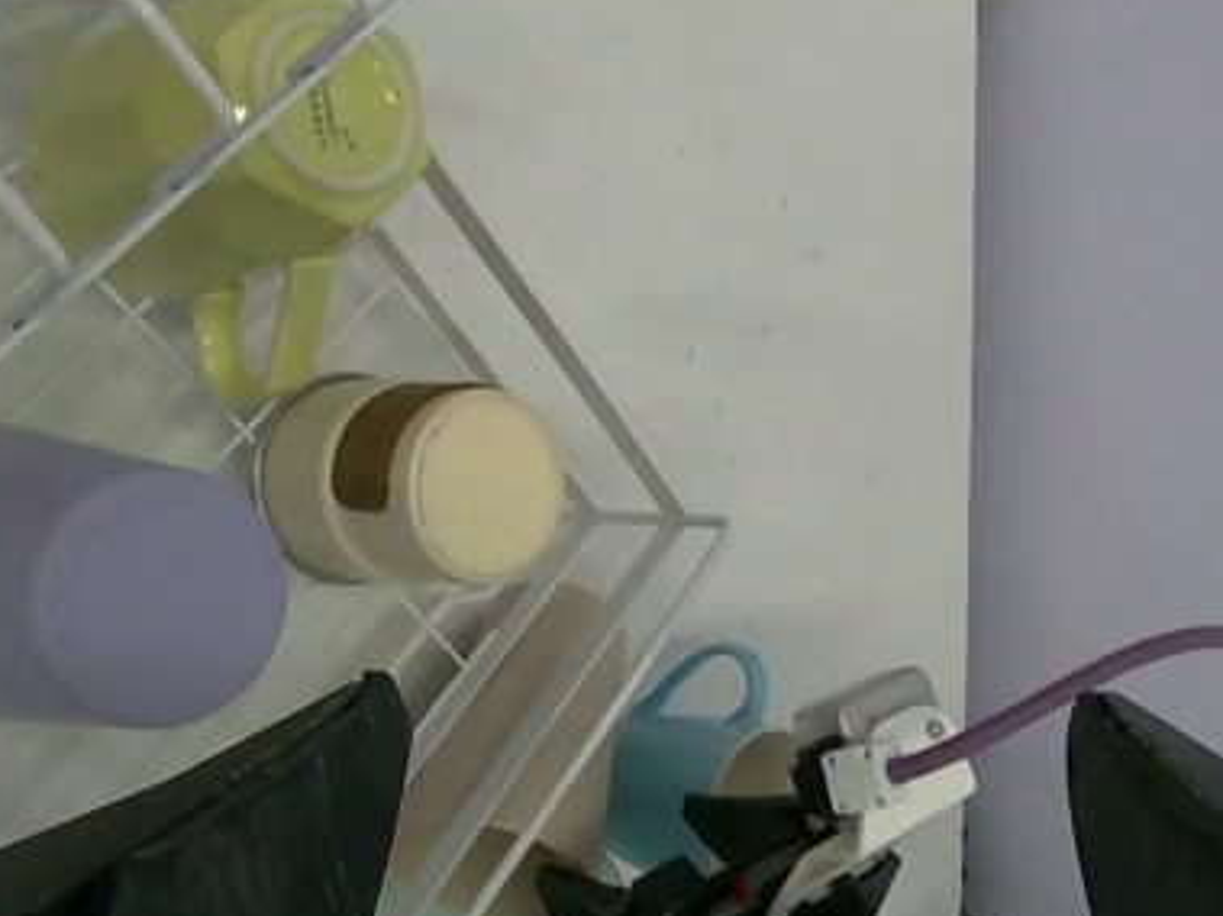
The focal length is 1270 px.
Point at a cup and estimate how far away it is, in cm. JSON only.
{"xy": [388, 478], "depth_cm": 39.7}
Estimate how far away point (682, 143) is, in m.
0.662
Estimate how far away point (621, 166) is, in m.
0.628
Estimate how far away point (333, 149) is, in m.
0.338
